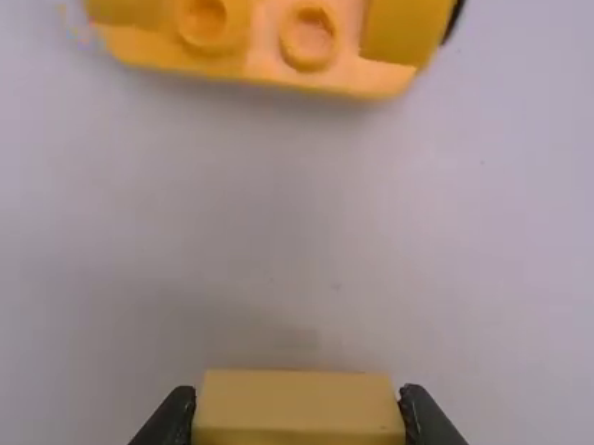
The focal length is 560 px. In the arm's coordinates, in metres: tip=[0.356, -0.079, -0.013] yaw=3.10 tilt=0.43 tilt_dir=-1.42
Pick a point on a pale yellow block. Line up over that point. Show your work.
Pale yellow block: pixel (297, 442)
Going straight down, the gripper lands at: (288, 421)
Offset right in the picture ~ 0.002 m
Offset up in the picture ~ 0.001 m
Picture right, in the arm's axes = (cos(yaw), sin(yaw)) = (cos(3.10), sin(3.10)) = (-0.999, 0.042)
Picture up, in the arm's axes = (-sin(yaw), cos(yaw)) = (-0.042, -0.999)
Move = offset right * picture right + offset up * picture up = 0.002 * (-0.999, 0.042) + 0.001 * (-0.042, -0.999) = (-0.002, -0.001) m
New position = tip + move = (0.356, -0.079) + (-0.002, -0.001) = (0.354, -0.080) m
Length of the move = sqrt((-0.002)**2 + (-0.001)**2) = 0.002 m
Lined up before the move (within 0.02 m)? 0.002 < 0.02, so yes
